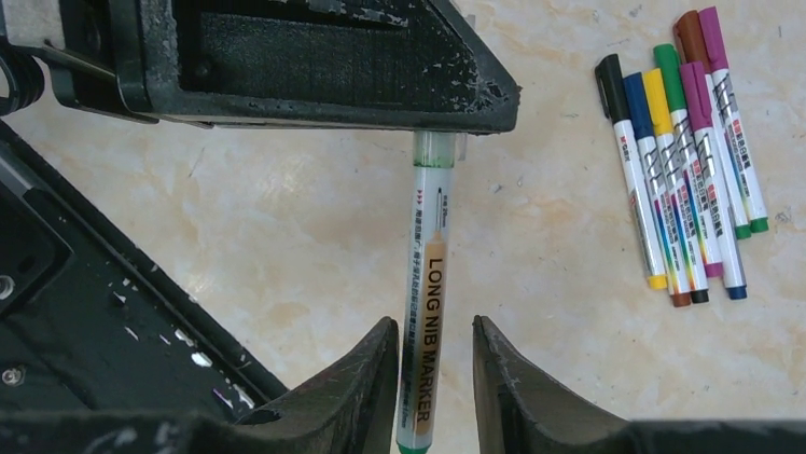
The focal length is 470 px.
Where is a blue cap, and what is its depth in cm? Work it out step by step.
Location: (634, 85)
Edge pixels: (631, 75), (644, 137)
Apparent span = √((644 - 631)² + (137 - 75)²) = 63 px
Real span ≈ 3.8 cm
Depth = focal length × real span / apparent span = 470 × 3.8 / 63 = 28.3 cm
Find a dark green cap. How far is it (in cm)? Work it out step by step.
Location: (665, 53)
Edge pixels: (662, 44), (681, 108)
Apparent span = √((681 - 662)² + (108 - 44)²) = 67 px
Real span ≈ 4.1 cm
Depth = focal length × real span / apparent span = 470 × 4.1 / 67 = 28.8 cm
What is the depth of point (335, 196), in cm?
27.5
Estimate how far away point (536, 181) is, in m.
0.28
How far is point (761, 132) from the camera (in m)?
0.28
